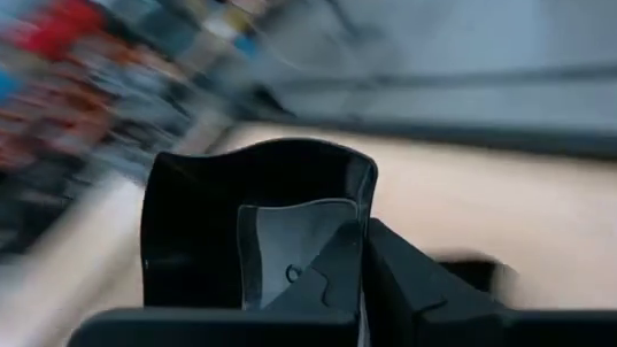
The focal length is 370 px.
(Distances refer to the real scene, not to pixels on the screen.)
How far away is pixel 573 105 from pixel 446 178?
1.35 metres

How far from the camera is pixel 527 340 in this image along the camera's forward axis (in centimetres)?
3.4

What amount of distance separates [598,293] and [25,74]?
231.8 cm

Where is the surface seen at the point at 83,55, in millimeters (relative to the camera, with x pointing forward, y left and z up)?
(1922, 1156, 607)

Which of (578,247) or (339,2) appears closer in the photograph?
(578,247)

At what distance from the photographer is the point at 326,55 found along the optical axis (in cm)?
321.7

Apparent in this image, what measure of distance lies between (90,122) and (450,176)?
2057 millimetres

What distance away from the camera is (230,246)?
14.7cm

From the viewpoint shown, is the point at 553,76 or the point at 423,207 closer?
the point at 423,207

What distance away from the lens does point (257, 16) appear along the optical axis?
2320 mm

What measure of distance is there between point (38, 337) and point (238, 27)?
2225 millimetres

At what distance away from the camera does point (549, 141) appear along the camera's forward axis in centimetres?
31.0

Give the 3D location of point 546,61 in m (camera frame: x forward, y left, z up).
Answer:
(1.605, -1.070, 0.503)

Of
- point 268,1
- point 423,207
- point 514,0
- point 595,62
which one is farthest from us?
point 268,1

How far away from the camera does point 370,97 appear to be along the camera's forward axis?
2316mm

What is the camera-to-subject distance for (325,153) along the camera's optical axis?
0.12 m

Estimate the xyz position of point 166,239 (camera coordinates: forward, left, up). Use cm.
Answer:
(14.4, 5.5, -2.5)

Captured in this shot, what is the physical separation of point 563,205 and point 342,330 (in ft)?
1.02

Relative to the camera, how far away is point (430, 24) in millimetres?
2481

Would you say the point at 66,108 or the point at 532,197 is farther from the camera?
the point at 66,108

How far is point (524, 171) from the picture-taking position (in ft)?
1.04

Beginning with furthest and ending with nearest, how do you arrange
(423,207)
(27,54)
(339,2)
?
(339,2)
(27,54)
(423,207)

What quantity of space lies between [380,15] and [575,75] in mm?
1964
